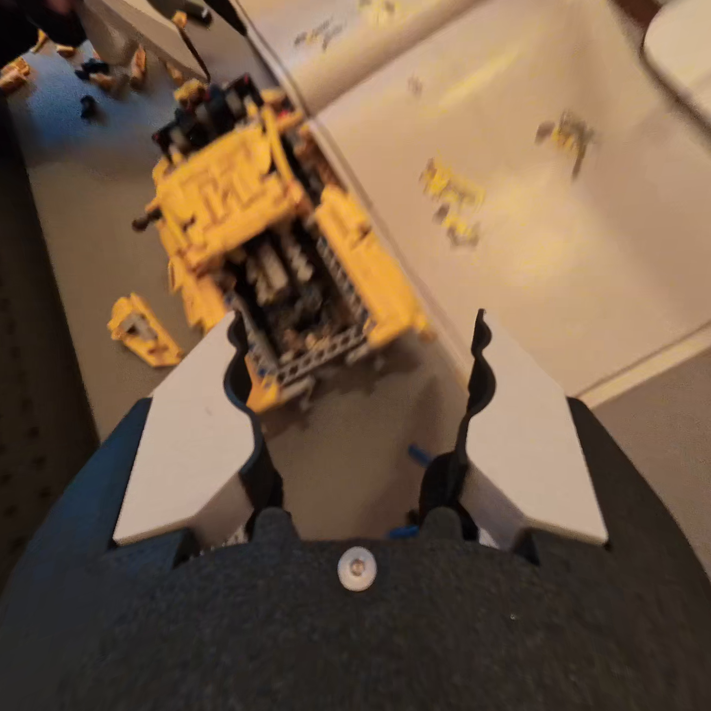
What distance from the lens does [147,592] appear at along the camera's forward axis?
0.173 feet

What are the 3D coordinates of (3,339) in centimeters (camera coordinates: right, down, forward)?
(-25.8, -1.3, 24.7)

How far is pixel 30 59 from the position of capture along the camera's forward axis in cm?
31.8

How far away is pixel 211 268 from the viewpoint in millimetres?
186

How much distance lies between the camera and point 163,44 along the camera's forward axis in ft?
0.63

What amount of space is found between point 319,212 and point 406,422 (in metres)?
0.13

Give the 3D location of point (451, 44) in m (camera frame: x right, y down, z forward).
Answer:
(0.061, -0.199, 0.199)

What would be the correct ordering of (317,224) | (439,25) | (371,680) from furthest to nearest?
1. (439,25)
2. (317,224)
3. (371,680)

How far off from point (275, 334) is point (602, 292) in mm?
193

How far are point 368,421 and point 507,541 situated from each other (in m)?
0.14

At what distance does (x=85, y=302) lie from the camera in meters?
0.26

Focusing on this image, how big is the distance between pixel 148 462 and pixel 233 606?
39mm

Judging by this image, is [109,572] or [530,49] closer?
[109,572]

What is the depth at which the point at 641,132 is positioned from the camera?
0.627 ft

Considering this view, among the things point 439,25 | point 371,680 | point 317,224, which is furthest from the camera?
point 439,25

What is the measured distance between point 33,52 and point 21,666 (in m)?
0.51

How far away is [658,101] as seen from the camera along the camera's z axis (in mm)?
191

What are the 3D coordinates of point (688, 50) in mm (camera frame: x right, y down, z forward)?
(207, -190, 190)

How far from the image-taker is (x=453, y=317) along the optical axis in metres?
0.20

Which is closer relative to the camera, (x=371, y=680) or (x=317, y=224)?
(x=371, y=680)

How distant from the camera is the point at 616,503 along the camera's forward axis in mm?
62

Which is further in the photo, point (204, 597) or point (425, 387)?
point (425, 387)

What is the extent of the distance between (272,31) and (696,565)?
1.142 feet
